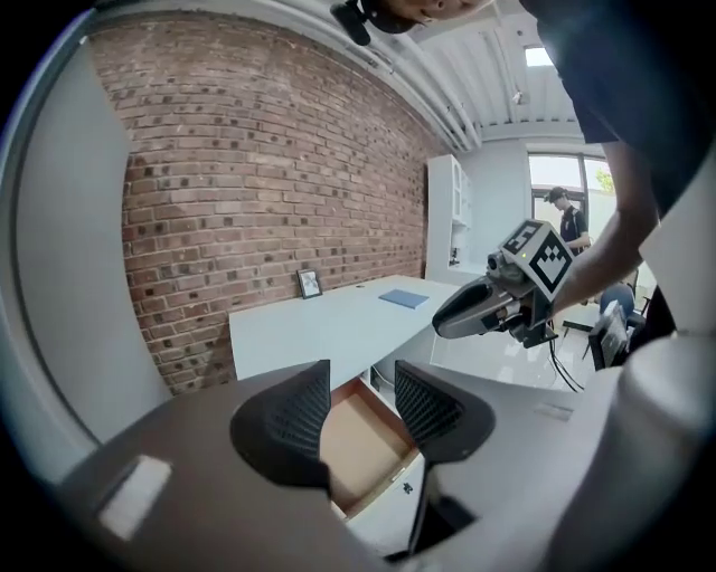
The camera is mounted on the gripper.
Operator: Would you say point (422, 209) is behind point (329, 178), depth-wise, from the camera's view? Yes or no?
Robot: Yes.
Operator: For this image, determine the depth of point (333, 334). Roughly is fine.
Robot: ~20 in.
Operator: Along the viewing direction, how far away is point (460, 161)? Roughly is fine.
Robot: ~79 in.
